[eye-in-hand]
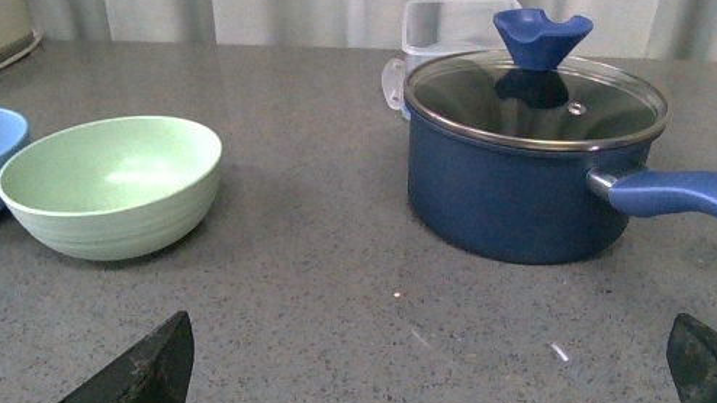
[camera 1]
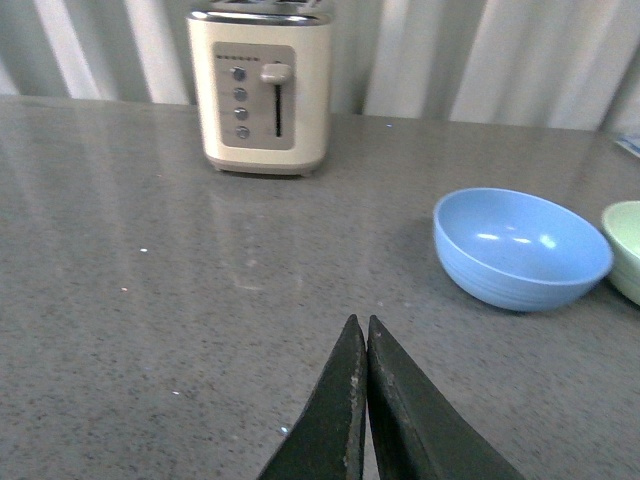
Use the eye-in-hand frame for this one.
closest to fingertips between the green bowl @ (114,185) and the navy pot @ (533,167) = The navy pot.
